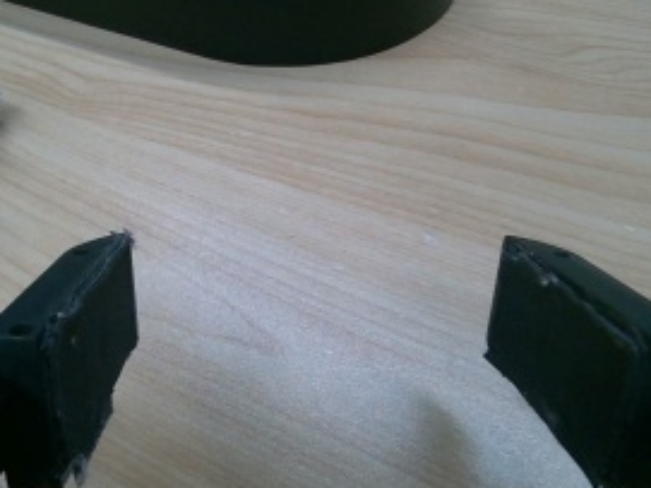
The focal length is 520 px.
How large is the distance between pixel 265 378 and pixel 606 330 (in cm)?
7.1

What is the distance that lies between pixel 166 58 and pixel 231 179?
2.72 inches

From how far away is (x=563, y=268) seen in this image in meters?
0.09

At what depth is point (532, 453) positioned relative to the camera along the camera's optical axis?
0.373ft

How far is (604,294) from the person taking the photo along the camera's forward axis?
3.09 inches

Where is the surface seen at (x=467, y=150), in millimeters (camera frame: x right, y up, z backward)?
(44, 29, -169)

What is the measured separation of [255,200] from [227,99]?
1.90 inches

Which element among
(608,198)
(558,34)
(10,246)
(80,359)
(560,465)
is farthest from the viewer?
(558,34)

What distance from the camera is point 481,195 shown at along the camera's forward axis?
0.16 m

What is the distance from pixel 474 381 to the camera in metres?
0.12

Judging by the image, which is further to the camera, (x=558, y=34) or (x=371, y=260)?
(x=558, y=34)

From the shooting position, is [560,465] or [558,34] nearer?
[560,465]

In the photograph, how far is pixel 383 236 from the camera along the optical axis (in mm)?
146

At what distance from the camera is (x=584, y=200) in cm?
15.8

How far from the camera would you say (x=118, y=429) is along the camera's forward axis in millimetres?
110

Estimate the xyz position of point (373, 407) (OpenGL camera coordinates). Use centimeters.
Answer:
(1.0, -3.6, -11.7)

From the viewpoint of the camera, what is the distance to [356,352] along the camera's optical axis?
0.410 feet

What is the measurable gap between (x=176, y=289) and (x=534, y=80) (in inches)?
5.67

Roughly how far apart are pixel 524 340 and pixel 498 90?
122 millimetres

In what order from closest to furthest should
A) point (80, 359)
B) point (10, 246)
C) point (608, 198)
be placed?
point (80, 359) < point (10, 246) < point (608, 198)

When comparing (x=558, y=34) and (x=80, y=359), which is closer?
(x=80, y=359)

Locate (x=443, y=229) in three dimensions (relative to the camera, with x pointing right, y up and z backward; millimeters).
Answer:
(32, 4, -149)

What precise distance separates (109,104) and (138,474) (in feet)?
0.41
